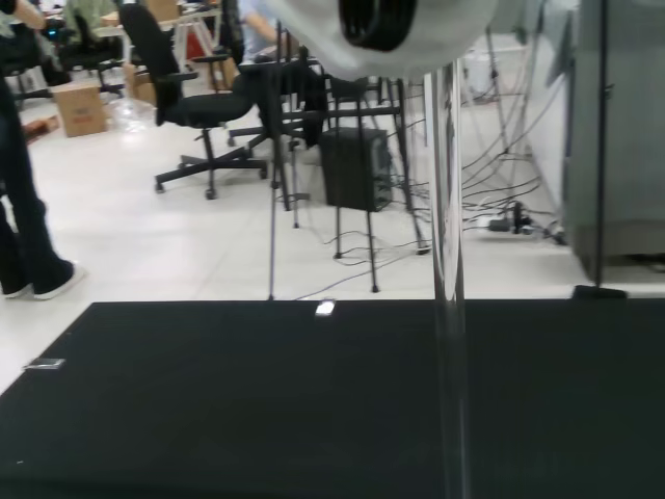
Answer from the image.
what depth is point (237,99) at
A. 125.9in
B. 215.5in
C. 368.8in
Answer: A
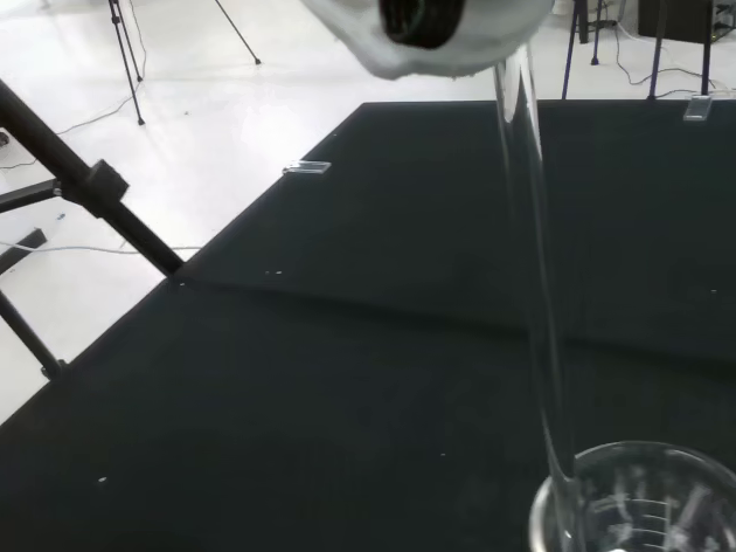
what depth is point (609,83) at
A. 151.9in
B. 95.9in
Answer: B
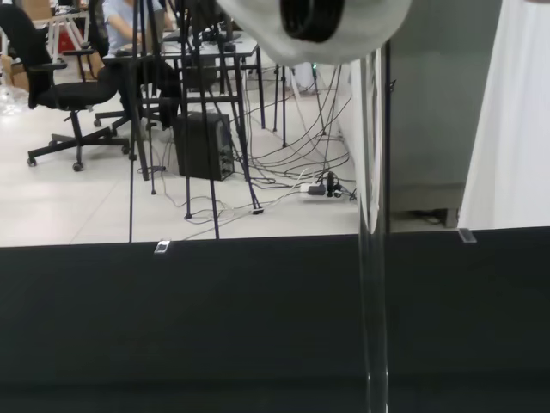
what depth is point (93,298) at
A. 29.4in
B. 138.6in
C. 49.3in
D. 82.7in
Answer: A
